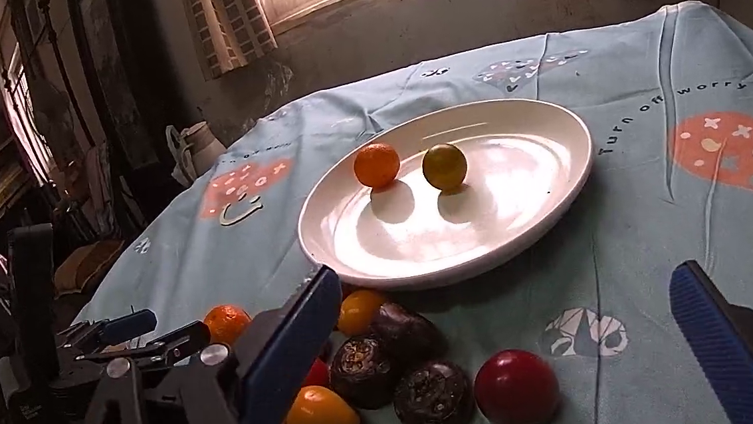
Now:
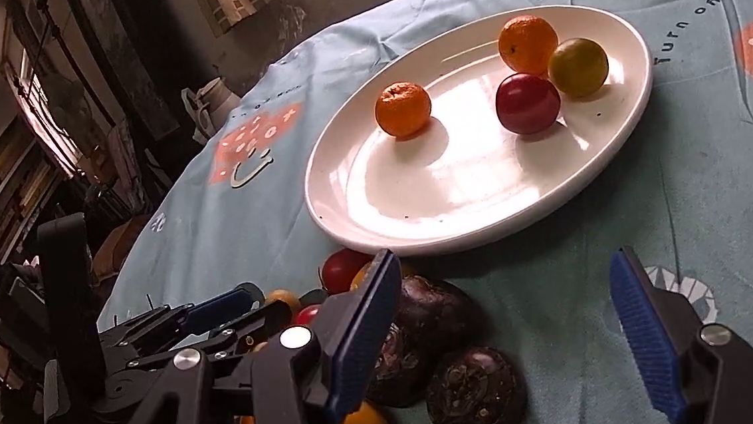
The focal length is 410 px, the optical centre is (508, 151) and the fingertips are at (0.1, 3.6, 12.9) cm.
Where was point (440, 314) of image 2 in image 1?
[411, 330]
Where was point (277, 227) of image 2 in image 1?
[265, 261]
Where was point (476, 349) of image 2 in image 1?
[437, 361]
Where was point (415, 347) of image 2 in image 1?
[388, 357]
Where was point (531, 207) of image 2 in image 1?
[483, 256]
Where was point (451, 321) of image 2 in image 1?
[419, 336]
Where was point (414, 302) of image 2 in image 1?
[391, 321]
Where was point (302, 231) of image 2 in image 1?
[291, 266]
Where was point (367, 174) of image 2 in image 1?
[352, 224]
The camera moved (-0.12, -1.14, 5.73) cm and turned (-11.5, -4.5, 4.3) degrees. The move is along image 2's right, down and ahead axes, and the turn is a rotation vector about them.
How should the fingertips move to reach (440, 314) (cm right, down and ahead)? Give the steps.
Same point in image 1: (411, 330)
Lens distortion: too large to triangulate
Estimated depth ≈ 15.8 cm
Right of the camera ≈ -2.8 cm
Down from the camera ≈ 6.7 cm
From the fingertips = (right, down, depth) - fingertips = (-2.8, 6.7, 15.8) - (0.1, 3.6, 12.9) = (-2.9, 3.1, 2.9) cm
Between the fingers? no
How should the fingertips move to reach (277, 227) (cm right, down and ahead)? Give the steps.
Same point in image 1: (265, 261)
Lens distortion: too large to triangulate
Estimated depth ≈ 29.8 cm
Right of the camera ≈ -19.2 cm
Down from the camera ≈ 6.3 cm
From the fingertips = (right, down, depth) - fingertips = (-19.2, 6.3, 29.8) - (0.1, 3.6, 12.9) = (-19.3, 2.7, 16.9) cm
Between the fingers? no
